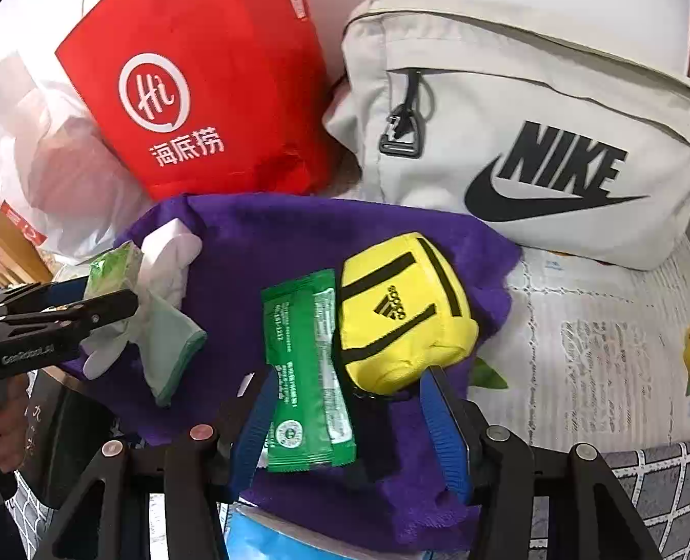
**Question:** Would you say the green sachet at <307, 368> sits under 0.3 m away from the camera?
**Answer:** Yes

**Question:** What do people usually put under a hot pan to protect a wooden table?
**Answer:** A trivet or heatproof mat

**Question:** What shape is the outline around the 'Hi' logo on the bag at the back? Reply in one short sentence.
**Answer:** The outline around the logo is a circle.

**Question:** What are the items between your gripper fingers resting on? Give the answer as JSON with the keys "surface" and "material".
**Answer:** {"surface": "spread-out cover", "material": "cloth"}

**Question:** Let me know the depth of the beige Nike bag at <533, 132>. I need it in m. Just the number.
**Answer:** 0.15

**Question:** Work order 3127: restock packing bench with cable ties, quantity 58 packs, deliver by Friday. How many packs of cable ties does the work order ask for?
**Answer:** 58 packs

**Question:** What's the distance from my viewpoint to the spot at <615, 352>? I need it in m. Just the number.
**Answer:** 0.15

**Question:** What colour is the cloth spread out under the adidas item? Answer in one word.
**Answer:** Purple

